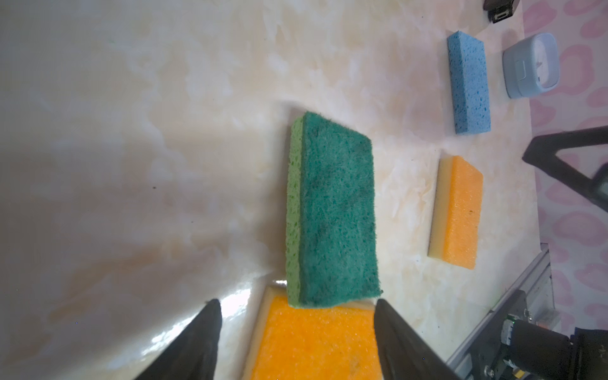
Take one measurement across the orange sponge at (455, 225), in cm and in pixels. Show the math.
Real size ~ 11.5 cm
Edges: (451, 263), (463, 158)
Size in pixels = sqrt((463 - 451)**2 + (263 - 158)**2) = 106 px
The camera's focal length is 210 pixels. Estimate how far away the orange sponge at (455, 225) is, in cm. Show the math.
Distance = focal length * real size / size in pixels = 210 * 11.5 / 106 = 22.8 cm
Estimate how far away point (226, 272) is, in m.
0.133
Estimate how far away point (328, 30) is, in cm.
17.9
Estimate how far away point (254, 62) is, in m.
0.146
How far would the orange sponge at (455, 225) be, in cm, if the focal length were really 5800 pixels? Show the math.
Distance = focal length * real size / size in pixels = 5800 * 11.5 / 106 = 629.2 cm
